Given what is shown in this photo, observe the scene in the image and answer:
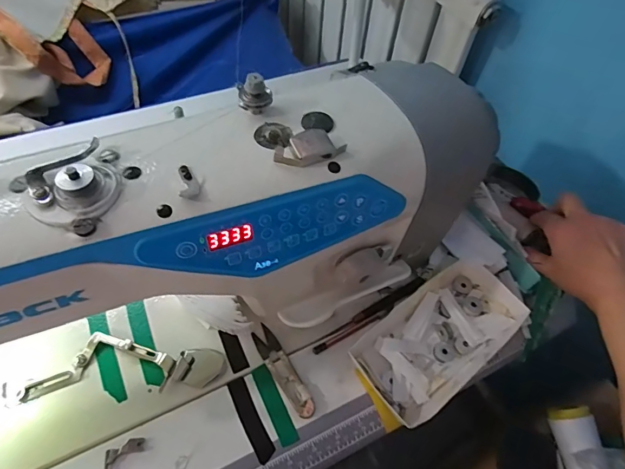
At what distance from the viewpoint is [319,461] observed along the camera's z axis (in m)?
0.390

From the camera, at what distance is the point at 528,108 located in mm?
615

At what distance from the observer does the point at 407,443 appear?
0.951m

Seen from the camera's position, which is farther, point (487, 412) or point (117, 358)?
point (487, 412)

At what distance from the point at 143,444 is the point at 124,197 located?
0.804 ft

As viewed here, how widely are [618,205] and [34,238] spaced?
0.667 m

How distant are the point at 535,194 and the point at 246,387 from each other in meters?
0.401

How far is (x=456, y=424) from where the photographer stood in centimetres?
91.3

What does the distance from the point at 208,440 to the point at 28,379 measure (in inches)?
7.14

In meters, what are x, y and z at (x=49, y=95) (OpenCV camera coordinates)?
(-0.451, -0.238, 0.702)

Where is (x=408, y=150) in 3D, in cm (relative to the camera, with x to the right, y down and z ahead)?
(7.2, -6.3, 30.7)

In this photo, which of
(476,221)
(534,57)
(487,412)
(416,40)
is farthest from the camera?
(487,412)

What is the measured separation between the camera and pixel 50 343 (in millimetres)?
402

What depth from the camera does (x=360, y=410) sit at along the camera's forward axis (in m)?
0.404

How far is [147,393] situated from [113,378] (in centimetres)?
3.8

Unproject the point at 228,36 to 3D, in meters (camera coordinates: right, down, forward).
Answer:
(-0.167, -0.393, 0.811)

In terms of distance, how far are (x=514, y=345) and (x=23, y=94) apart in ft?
2.614

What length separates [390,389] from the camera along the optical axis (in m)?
0.404

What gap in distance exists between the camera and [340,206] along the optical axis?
11.58 inches

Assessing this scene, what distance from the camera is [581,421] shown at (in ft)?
1.721

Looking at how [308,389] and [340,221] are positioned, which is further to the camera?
[308,389]

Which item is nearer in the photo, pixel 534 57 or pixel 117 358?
pixel 117 358

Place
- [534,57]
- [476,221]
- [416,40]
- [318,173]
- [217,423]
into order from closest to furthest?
[318,173]
[217,423]
[476,221]
[534,57]
[416,40]
